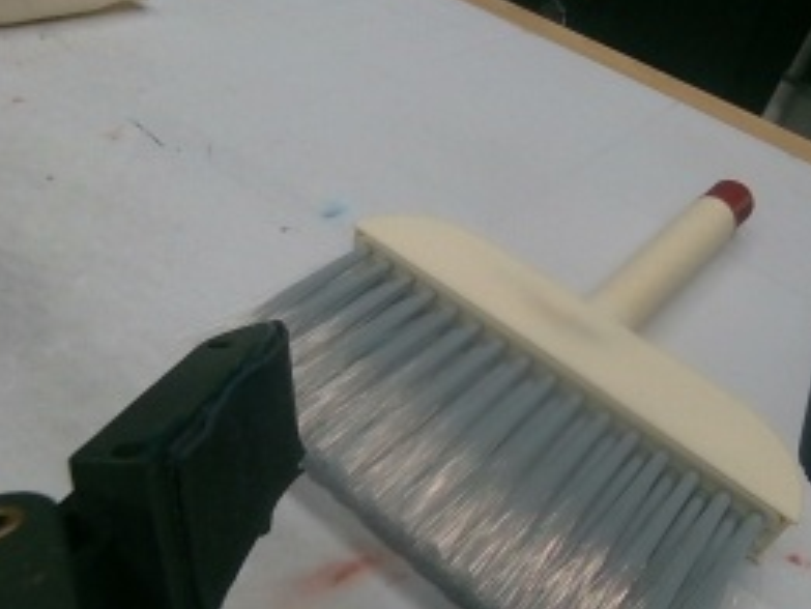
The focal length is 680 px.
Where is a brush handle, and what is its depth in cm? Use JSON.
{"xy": [635, 290], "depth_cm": 24.5}
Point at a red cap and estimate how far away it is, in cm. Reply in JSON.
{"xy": [731, 191], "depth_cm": 30.5}
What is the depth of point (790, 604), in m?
0.185
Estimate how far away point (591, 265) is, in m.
0.279
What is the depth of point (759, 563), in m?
0.192
